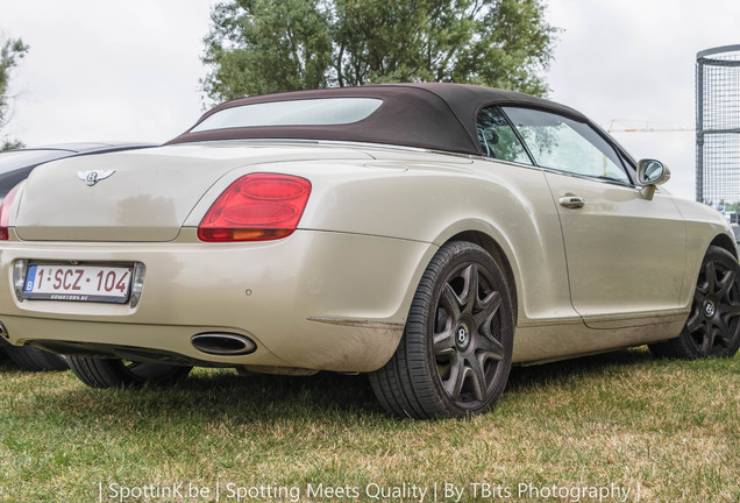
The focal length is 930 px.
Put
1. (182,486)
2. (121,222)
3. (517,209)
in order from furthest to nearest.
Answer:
(517,209) > (121,222) > (182,486)

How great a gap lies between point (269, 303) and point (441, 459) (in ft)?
2.51

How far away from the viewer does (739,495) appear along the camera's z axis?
2.64 m

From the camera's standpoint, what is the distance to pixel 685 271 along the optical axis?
5.38 metres

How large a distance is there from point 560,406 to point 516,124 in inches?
55.4

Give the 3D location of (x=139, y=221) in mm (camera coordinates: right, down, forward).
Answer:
(-811, -104, 3252)

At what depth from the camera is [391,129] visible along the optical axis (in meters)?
4.00

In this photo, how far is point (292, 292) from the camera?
120 inches

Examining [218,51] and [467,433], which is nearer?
[467,433]

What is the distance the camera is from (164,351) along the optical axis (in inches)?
128

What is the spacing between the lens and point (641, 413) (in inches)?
150

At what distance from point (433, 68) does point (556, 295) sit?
85.4ft

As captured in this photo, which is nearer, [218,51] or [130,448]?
[130,448]

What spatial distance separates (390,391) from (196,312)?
86 centimetres

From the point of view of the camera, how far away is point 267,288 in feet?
10.0

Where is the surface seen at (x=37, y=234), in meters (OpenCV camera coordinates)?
(-1.25, -0.06, 3.49)

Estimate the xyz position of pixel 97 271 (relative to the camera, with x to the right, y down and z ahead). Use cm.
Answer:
(-98, 7, 331)

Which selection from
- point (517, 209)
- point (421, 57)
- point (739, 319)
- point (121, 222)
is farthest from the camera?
point (421, 57)

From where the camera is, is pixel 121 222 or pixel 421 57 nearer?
pixel 121 222

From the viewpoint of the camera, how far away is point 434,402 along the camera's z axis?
11.5 ft

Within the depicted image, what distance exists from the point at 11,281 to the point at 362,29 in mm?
26806

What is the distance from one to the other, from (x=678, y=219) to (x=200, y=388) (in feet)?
9.31

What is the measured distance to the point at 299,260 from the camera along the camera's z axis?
10.0ft
